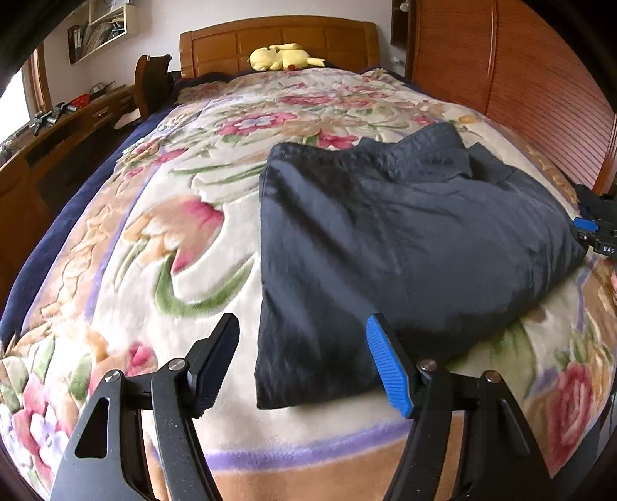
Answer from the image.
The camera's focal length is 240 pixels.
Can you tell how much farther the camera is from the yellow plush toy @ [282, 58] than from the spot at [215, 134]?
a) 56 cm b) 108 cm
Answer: a)
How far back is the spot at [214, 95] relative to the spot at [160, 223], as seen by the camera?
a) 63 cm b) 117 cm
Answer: a)
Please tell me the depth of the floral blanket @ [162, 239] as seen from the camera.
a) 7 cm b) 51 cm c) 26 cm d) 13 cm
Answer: c)
